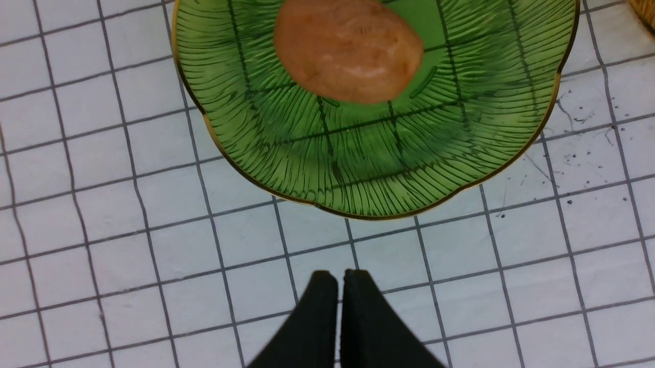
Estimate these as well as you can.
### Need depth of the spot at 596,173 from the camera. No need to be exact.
0.31 m.

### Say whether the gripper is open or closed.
The gripper looks nearly closed, with only a narrow gap between its fingers.

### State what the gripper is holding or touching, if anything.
The gripper doesn't appear to be holding anything.

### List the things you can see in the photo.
Green scalloped glass dish, orange-brown lumpy object, white tiled surface, dark gripper fingers, part of an amber object at the edge

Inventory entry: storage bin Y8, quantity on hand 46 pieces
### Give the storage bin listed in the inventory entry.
Y8

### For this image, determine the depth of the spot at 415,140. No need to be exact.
0.32 m.

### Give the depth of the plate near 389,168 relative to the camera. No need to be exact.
0.32 m.

